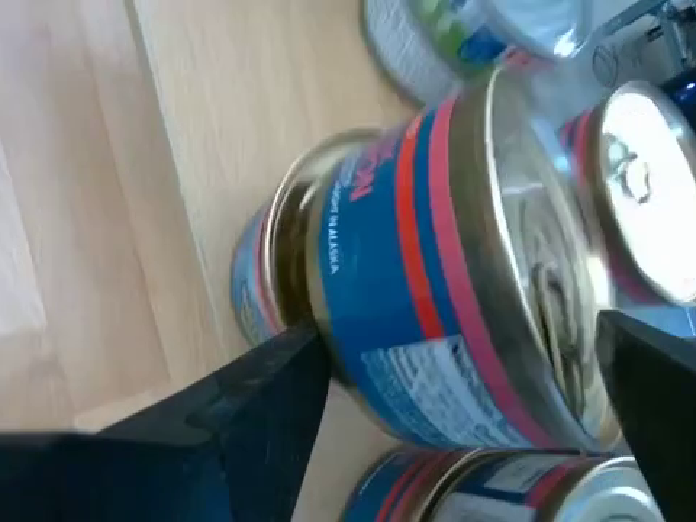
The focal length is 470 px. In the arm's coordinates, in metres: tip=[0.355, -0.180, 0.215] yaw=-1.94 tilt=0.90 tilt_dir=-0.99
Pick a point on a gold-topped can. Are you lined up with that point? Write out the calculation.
Gold-topped can: pixel (444, 276)
Where the gripper would land if it went straight down: (206, 391)
Error right in the picture: about -0.023 m (as if seen from straight overhead; perspective puts the point's pixel right of the landing spot)
Error up in the picture: about 0.006 m
Picture right, in the arm's axes = (cos(yaw), sin(yaw)) = (cos(-1.94), sin(-1.94)) = (-0.361, -0.933)
Picture up, in the arm's axes = (-sin(yaw), cos(yaw)) = (0.933, -0.361)
Move = error right * picture right + error up * picture up = -0.023 * (-0.361, -0.933) + 0.006 * (0.933, -0.361) = (0.014, 0.019) m
Goal = tip + move = (0.355, -0.180) + (0.014, 0.019) = (0.369, -0.161) m
Length of the move = sqrt(0.014^2 + 0.019^2) = 0.024 m
Lined up (within 0.02 m)? 0.024 >= 0.02, so no
